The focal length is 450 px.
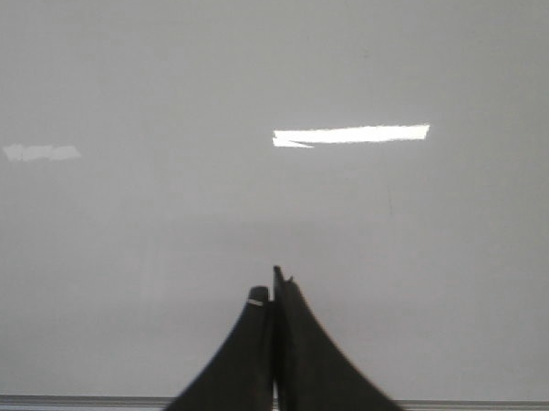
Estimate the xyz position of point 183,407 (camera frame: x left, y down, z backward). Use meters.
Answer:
(0.013, 0.029, -0.065)

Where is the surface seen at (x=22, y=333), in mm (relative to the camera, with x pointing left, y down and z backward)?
(213, 108, -383)

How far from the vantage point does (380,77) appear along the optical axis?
338 millimetres

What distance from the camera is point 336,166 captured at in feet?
1.137

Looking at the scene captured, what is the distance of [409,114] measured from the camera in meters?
0.339

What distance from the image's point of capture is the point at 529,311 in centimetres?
35.1

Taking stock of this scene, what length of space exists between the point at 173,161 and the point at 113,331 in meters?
0.151

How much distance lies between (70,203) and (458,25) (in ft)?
1.082

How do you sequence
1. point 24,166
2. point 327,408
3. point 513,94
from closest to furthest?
1. point 327,408
2. point 513,94
3. point 24,166

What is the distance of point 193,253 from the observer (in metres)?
0.363

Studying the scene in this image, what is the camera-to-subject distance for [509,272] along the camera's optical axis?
1.141ft

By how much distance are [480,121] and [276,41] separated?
0.163m

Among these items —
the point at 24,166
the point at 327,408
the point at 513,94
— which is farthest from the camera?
the point at 24,166

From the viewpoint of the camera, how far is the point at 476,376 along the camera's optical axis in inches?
14.16

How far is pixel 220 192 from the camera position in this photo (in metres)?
0.355

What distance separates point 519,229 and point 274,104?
207mm

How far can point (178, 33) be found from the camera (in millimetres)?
348

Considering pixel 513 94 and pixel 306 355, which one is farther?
pixel 513 94

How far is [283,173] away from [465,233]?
5.74 inches

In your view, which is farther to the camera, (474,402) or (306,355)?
(474,402)

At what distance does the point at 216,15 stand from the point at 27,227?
23.2 centimetres

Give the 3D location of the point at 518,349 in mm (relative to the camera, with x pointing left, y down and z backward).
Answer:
(-189, 111, -356)

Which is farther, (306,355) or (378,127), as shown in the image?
(378,127)
